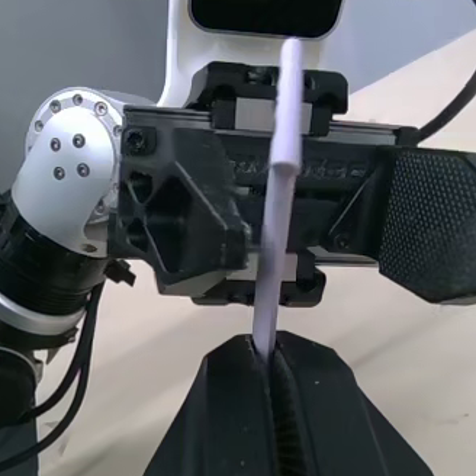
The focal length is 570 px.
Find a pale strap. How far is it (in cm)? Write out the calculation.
Position in the image: (273, 200)
Edge pixels: (263, 361), (298, 39)
Span in pixels = sqrt((298 - 263)^2 + (361 - 39)^2) = 324 px
True span: about 5.1 cm
Distance = focal length * true span / span in pixels = 570 * 5.1 / 324 = 9.0 cm
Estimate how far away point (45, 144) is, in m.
0.24
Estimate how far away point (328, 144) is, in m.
0.14
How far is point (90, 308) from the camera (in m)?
0.32
